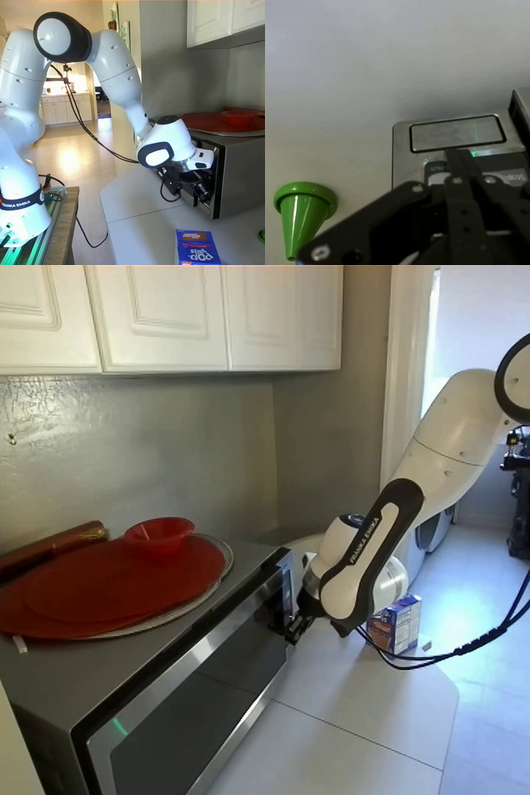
How far does the large outlined rectangular button @ x=456, y=134 lie from the point of view of this shot?
Answer:
Around 7.7 inches
Out of pixel x=336, y=148 and pixel x=436, y=4, which one is the farther away?
Answer:
Pixel x=336, y=148
Tell me the distance from the viewpoint to pixel x=340, y=246.
Answer:
Around 3.5 inches
What's the z-distance of pixel x=333, y=199 from the camera?
Answer:
Around 13.1 inches
Is the separation between pixel x=478, y=111 and the camera under 21 inches?
Answer:
Yes
What's the camera's distance to pixel x=516, y=2?
Answer:
Around 7.2 inches
